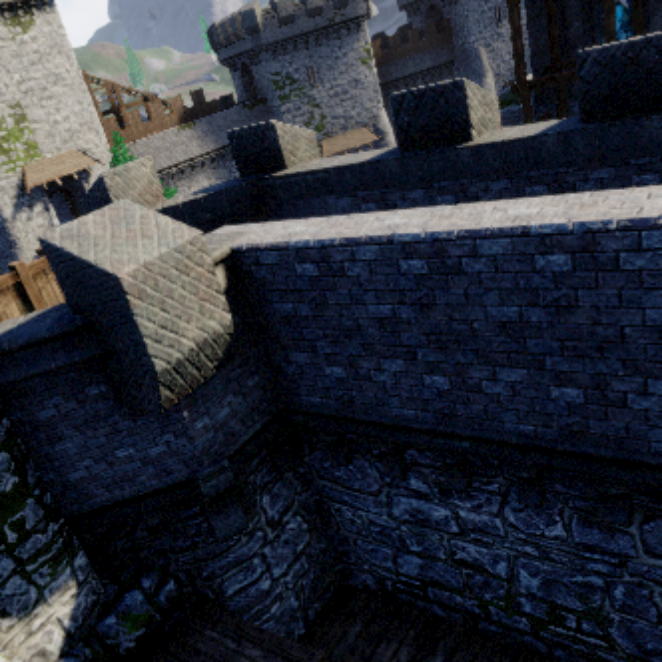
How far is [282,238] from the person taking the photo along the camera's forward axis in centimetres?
833

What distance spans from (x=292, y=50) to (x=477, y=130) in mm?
47480

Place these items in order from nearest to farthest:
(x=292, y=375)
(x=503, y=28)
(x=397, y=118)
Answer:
1. (x=292, y=375)
2. (x=397, y=118)
3. (x=503, y=28)

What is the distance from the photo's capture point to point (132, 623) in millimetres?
8725

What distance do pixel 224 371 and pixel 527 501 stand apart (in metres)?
4.32

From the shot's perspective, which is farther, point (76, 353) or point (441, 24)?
point (441, 24)

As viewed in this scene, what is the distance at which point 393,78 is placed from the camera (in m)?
61.2

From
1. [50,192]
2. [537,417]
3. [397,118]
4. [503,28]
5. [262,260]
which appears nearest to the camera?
[537,417]

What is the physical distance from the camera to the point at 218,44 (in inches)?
2298

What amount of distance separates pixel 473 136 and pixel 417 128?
0.98 metres

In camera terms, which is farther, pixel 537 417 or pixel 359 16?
pixel 359 16

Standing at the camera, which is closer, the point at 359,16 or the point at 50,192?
the point at 50,192

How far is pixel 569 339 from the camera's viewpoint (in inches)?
261

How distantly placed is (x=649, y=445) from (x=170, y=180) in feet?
162

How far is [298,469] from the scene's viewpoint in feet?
35.7

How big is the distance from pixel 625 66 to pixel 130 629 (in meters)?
10.3

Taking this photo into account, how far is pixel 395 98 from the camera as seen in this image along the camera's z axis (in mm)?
11065

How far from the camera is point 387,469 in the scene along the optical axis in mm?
9515

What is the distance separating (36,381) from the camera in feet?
24.8

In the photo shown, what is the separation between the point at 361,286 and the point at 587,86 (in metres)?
4.67

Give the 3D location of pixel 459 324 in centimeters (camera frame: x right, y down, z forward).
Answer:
(141, -6, 725)

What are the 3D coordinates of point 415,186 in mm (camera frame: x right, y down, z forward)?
(1422, -2482, 11310)

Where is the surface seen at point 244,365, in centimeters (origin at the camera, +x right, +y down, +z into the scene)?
(-126, 51, 898)
